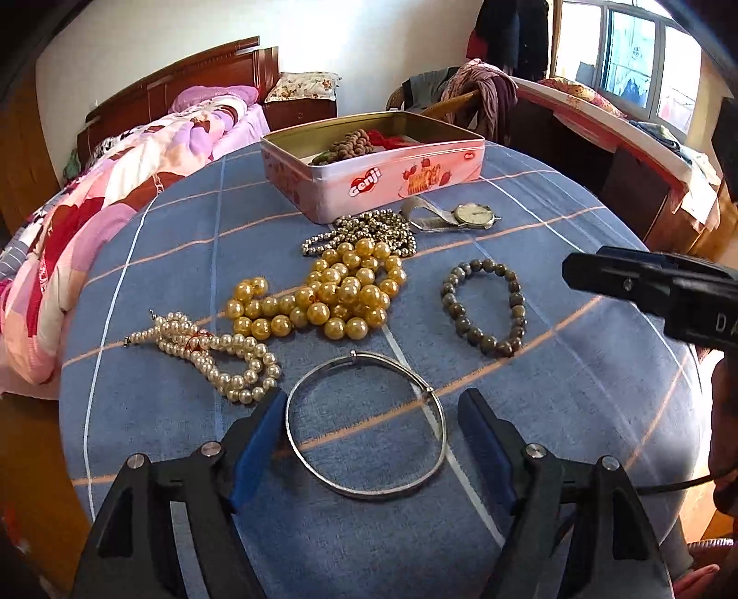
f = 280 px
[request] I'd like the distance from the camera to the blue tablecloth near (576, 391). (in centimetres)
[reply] About 11.4 centimetres
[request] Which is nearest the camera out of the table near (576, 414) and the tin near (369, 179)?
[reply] The table
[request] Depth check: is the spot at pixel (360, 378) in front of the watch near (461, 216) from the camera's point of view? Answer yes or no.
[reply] Yes
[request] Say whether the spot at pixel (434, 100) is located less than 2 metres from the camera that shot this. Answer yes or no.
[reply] Yes
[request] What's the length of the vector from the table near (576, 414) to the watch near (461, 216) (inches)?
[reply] About 6.3 inches
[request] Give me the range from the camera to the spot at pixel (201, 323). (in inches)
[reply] About 5.7 inches
